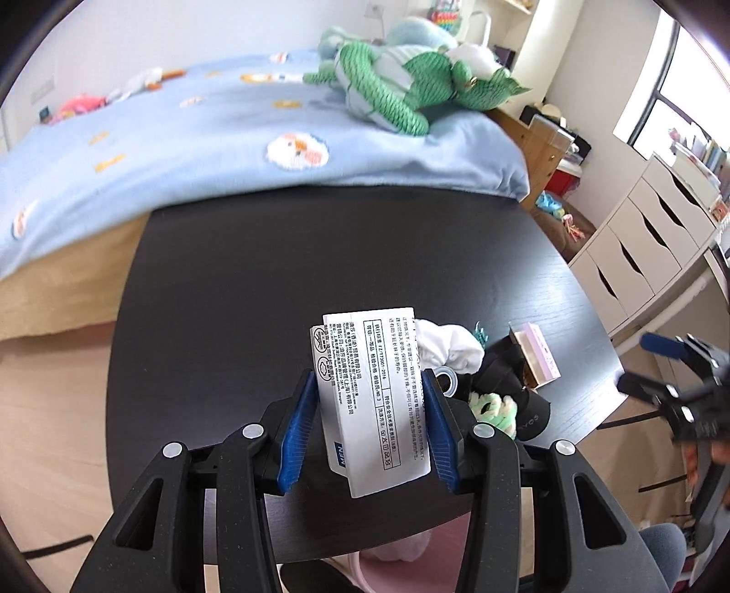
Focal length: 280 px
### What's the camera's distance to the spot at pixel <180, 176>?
I'd estimate 26.9 cm.

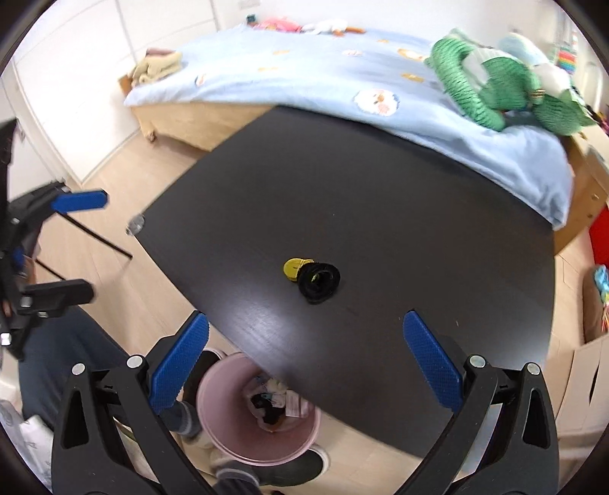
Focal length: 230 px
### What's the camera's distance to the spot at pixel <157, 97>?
I'd estimate 67.2 cm.

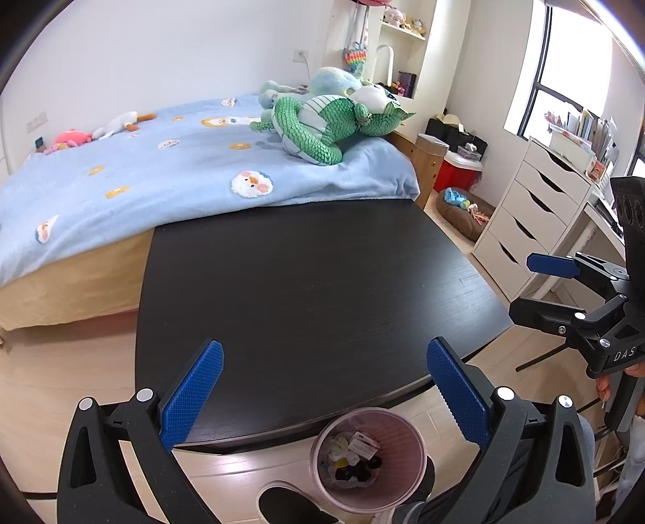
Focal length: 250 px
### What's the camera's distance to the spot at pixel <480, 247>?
I'd estimate 106.6 cm.

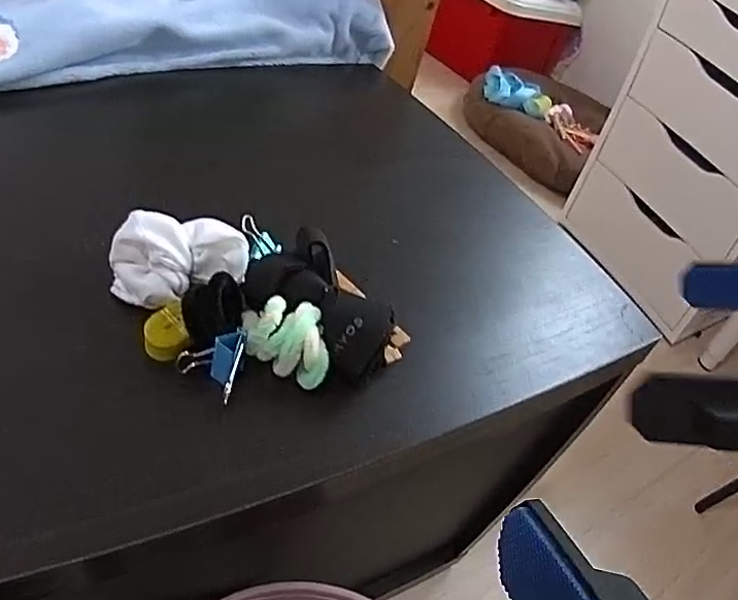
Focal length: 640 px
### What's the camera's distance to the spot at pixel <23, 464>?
I'd estimate 22.4 cm.

